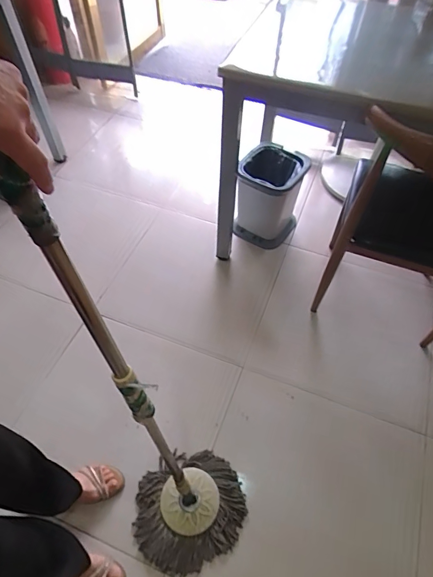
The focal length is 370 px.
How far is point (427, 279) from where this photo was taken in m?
1.39

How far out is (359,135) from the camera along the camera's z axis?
1635 millimetres

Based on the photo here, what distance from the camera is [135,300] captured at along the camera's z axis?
1.64 m

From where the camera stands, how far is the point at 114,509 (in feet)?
3.31

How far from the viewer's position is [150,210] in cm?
160.3

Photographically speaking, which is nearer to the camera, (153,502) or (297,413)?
(153,502)

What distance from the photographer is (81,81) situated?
193.3 centimetres

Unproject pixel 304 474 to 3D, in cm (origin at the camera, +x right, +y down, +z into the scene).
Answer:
(25.6, 54.0, 107.7)

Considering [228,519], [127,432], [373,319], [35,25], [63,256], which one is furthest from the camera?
[35,25]

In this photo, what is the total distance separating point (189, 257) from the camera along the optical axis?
1.53 metres

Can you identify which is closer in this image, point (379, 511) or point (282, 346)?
point (379, 511)

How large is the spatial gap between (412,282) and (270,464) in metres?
0.85

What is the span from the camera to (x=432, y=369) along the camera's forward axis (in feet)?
4.10

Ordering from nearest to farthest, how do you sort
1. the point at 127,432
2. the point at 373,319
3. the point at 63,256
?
the point at 63,256, the point at 127,432, the point at 373,319

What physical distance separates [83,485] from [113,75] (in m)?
1.80

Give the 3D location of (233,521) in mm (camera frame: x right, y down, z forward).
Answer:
(44, 620, 983)

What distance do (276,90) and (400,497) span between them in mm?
1171

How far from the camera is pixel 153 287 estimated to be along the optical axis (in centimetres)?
162.1

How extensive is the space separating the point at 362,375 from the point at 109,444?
32.71 inches

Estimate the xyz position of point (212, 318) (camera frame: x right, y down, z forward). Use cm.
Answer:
(-1.4, 12.2, 151.4)

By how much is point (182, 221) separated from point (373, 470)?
3.656 feet

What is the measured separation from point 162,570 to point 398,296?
114.0cm

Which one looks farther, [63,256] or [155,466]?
[155,466]
